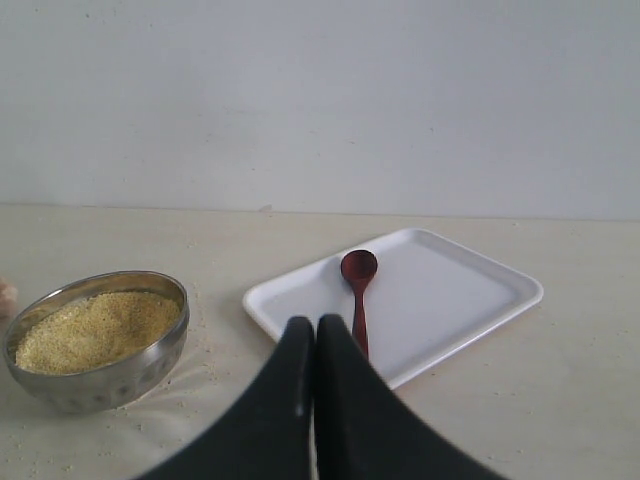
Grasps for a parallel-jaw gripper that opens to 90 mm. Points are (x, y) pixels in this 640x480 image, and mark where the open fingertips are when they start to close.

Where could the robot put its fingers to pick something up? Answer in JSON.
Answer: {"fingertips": [[329, 282], [391, 280]]}

